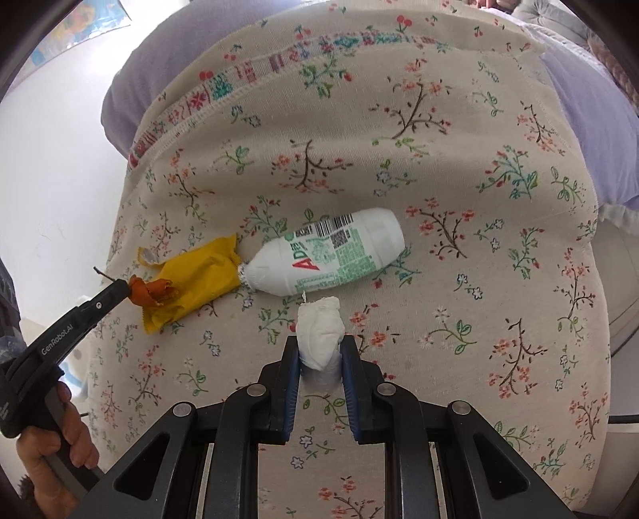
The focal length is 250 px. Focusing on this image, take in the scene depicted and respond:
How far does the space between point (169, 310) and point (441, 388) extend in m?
0.226

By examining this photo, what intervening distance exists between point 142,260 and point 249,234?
15.0 cm

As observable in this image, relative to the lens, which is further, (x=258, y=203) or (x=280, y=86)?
(x=258, y=203)

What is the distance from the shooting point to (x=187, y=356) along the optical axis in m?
0.182

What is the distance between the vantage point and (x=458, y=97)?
11.6 centimetres

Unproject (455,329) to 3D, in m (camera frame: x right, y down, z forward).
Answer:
(0.090, 0.033, 0.146)

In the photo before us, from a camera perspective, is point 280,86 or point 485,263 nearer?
point 280,86

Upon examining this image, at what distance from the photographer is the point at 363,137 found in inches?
5.43

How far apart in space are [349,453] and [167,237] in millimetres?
277

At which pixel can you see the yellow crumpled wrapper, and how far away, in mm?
(200, 276), 193 mm

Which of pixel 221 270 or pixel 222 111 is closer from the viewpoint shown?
pixel 222 111

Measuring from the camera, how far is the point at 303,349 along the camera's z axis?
0.109 meters

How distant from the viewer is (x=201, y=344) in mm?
183

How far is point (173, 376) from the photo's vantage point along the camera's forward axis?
0.179 metres

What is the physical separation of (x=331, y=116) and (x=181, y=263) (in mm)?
173

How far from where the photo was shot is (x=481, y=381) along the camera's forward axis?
0.128 m

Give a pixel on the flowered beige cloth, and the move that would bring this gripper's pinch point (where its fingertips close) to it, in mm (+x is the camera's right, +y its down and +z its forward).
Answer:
[459, 168], offset (84, -106, -7)

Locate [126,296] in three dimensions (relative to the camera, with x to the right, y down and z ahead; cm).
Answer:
(-17.3, 1.4, 16.9)

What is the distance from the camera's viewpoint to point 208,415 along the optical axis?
0.066m
